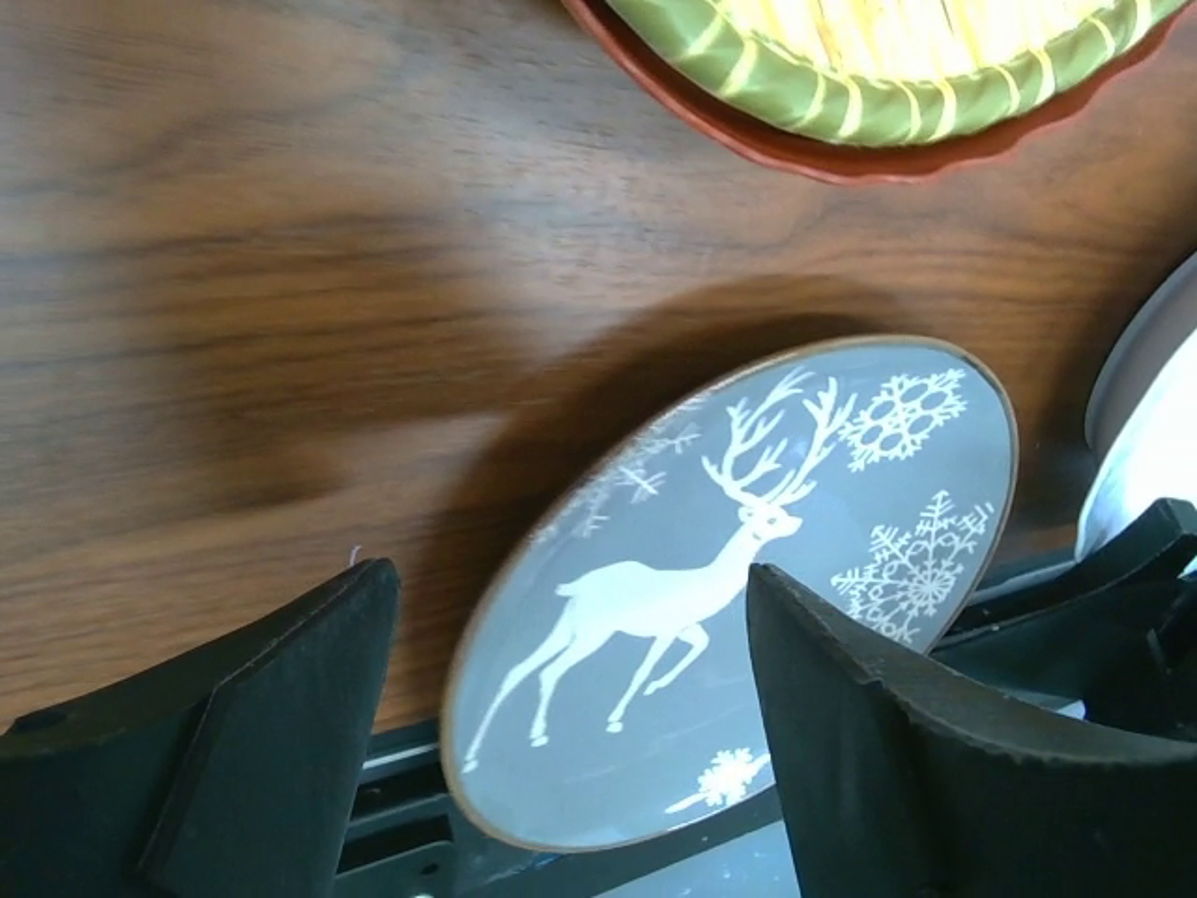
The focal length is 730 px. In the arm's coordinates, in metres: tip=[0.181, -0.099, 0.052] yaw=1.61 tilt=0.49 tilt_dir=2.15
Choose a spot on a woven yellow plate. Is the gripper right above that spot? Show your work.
Woven yellow plate: at (863, 73)
Going straight down, the gripper lands at: (501, 463)
Gap right in the image ≈ 0.052 m
Gap up in the image ≈ 0.090 m
Image right, in the arm's axes = (cos(yaw), sin(yaw)) = (cos(1.61), sin(1.61)) = (-0.039, 0.999)
Image up, in the arm's axes = (-sin(yaw), cos(yaw)) = (-0.999, -0.039)
Move = gap right × image right + gap up × image up = 0.052 × (-0.039, 0.999) + 0.090 × (-0.999, -0.039) = (-0.092, 0.048) m
Goal = tip + move = (0.181, -0.099) + (-0.092, 0.048) = (0.089, -0.051) m
Length of the move = √((-0.092)² + 0.048²) = 0.104 m
Lined up (within 0.02 m)? 0.104 ≥ 0.02, so no
